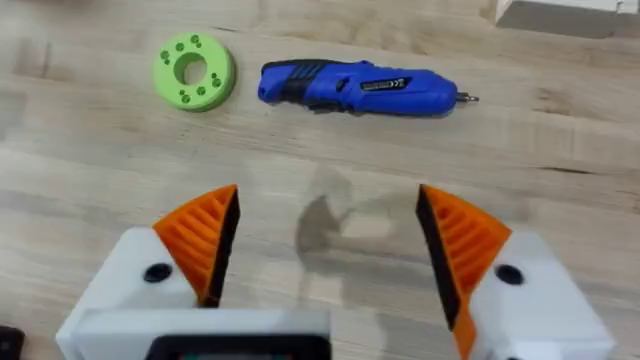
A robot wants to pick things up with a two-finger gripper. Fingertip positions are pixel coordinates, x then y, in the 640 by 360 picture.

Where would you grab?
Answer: [[352, 123], [357, 55]]

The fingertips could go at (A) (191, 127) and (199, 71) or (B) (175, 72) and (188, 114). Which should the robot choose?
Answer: A

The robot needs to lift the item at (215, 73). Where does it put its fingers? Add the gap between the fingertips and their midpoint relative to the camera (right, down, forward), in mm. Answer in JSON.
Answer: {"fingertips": [[166, 111], [196, 76]], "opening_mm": 53, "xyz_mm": [-163, -93, 418]}

